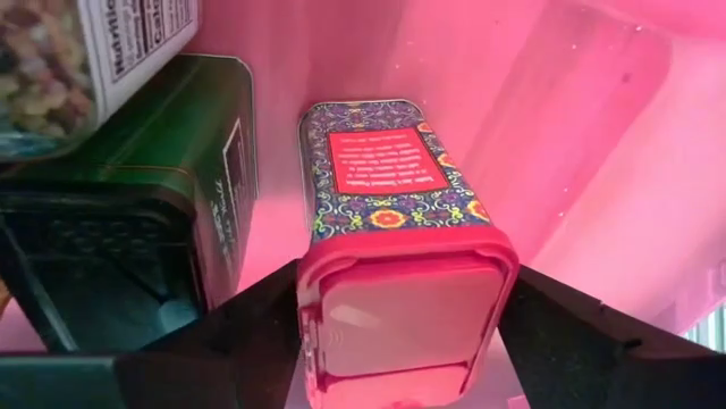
[request] The spice tin at 386,181 is fixed in place; which horizontal direction should the dark green tin at 149,216 be shifted to reach it?
(A) left
(B) right
[reply] B
[request] If the robot picked up the dark green tin at 149,216 and carried it to the spice tin at 386,181, would that object end up farther from the camera or closer to it than where it started?
(A) farther
(B) closer
[reply] A
